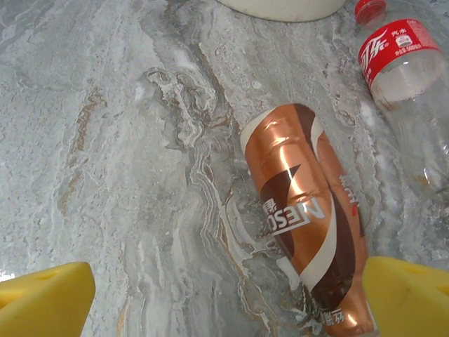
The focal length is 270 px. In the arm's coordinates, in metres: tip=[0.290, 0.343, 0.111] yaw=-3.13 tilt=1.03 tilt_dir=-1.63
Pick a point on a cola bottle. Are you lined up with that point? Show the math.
Cola bottle: at (400, 57)
Spot straight below the gripper: (210, 307)
Offset right in the image ≈ 0.159 m
Offset up in the image ≈ 0.189 m
Image right, in the arm's axes = (cos(yaw), sin(yaw)) = (cos(-3.13), sin(-3.13)) = (-1.000, -0.012)
Image up, in the arm's axes = (-sin(yaw), cos(yaw)) = (0.012, -1.000)
Move = offset right * image right + offset up * image up = 0.159 * (-1.000, -0.012) + 0.189 * (0.012, -1.000) = (-0.157, -0.191) m
Target = tip + move = (0.290, 0.343) + (-0.157, -0.191) = (0.133, 0.152) m
Length of the move = sqrt((-0.157)^2 + (-0.191)^2) = 0.247 m
Lined up (within 0.02 m)? 0.247 >= 0.02, so no
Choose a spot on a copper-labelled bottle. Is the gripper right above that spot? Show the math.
Copper-labelled bottle: at (302, 210)
Spot straight below the gripper: (210, 307)
Offset right in the image ≈ 0.046 m
Offset up in the image ≈ 0.042 m
Image right, in the arm's axes = (cos(yaw), sin(yaw)) = (cos(-3.13), sin(-3.13)) = (-1.000, -0.012)
Image up, in the arm's axes = (-sin(yaw), cos(yaw)) = (0.012, -1.000)
Move = offset right * image right + offset up * image up = 0.046 * (-1.000, -0.012) + 0.042 * (0.012, -1.000) = (-0.045, -0.043) m
Target = tip + move = (0.290, 0.343) + (-0.045, -0.043) = (0.245, 0.300) m
Length of the move = sqrt((-0.045)^2 + (-0.043)^2) = 0.062 m
Lined up (within 0.02 m)? 0.062 >= 0.02, so no
